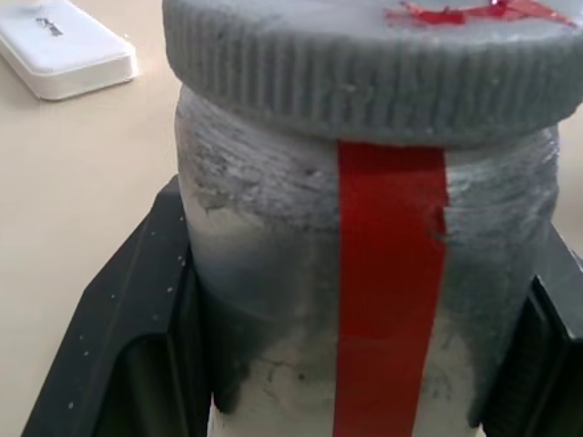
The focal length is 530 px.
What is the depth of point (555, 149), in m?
0.061
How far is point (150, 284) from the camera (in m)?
0.062
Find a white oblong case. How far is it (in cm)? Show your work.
Position in the image: (59, 48)
Edge pixels: (4, 58), (117, 35)
Span in the image = √((117 - 4)² + (58 - 35)²) = 115 px
Real span ≈ 9.6 cm
Depth = focal length · real span / span in the image = 530 · 9.6 / 115 = 44.2 cm
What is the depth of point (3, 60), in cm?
48.8
